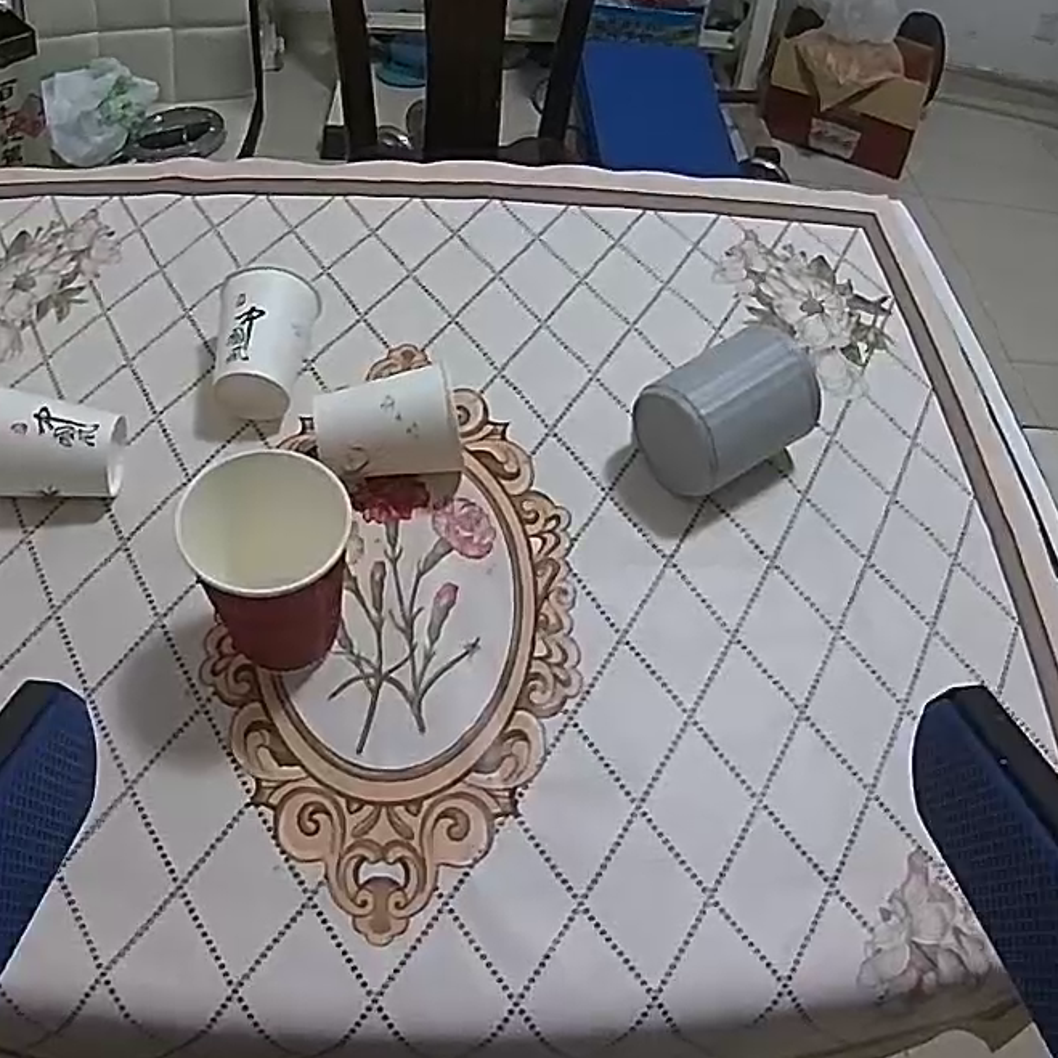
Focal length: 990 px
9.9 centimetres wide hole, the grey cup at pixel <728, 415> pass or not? Yes
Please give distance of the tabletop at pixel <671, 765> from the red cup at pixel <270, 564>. 23.6 centimetres
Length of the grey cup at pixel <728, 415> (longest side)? 13.0 centimetres
